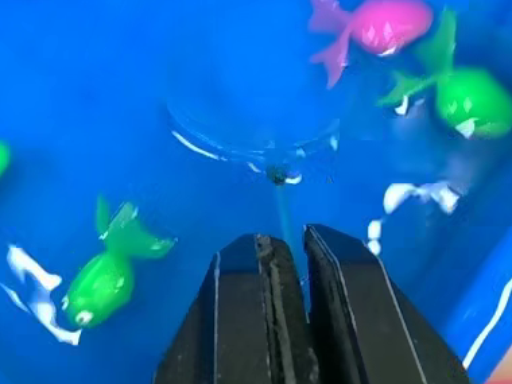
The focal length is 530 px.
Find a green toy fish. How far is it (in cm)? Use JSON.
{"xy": [473, 103], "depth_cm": 16.0}
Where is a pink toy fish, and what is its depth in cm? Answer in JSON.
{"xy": [386, 23], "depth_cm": 17.2}
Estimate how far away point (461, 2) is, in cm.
17.4
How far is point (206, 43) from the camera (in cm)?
18.7
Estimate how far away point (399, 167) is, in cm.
16.6
